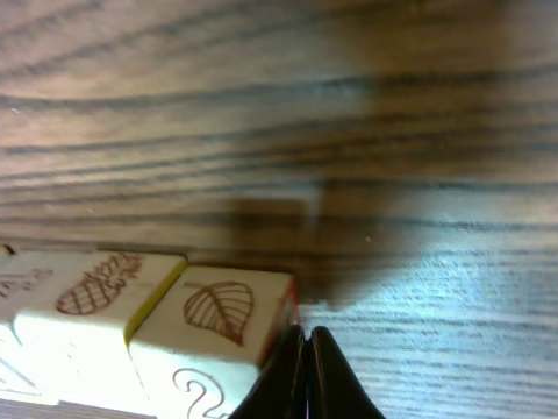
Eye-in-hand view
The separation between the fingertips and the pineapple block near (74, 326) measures 5 cm.
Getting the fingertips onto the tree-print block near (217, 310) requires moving 2 cm to the left, 1 cm up and 0 cm back.
